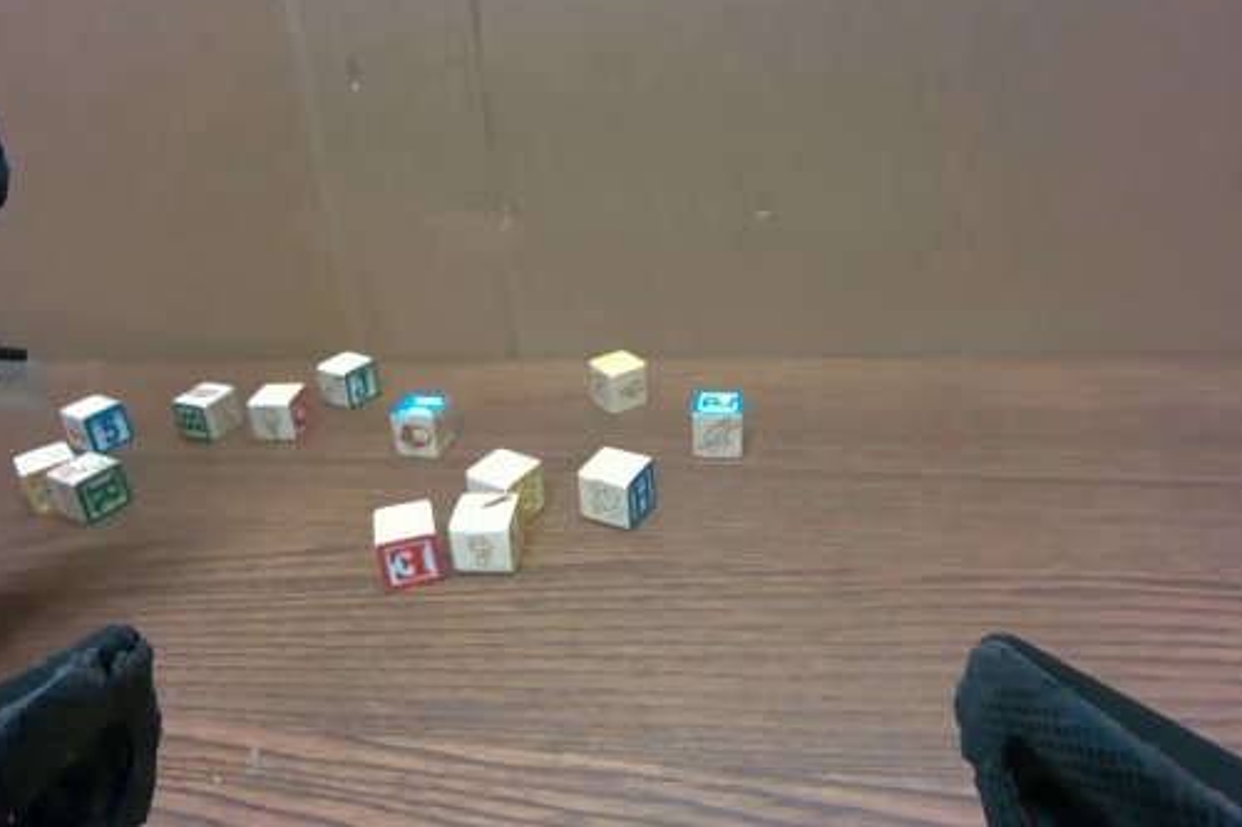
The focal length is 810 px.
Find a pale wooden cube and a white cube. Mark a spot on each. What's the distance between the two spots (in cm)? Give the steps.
Pale wooden cube: at (619, 470), depth ≈ 43.3 cm
White cube: at (488, 530), depth ≈ 39.5 cm
Offset in the image plane ≈ 7.1 cm
Depth offset = 43.3 − 39.5 = 3.8 cm
Straight-line distance = √(offset in the image plane² + depth offset²) = √(7.1² + 3.8²) = 8.1 cm
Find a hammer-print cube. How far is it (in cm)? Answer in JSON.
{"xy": [95, 418], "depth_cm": 54.0}
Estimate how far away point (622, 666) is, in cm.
34.5
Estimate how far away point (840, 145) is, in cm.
53.5
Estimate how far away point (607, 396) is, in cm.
54.9
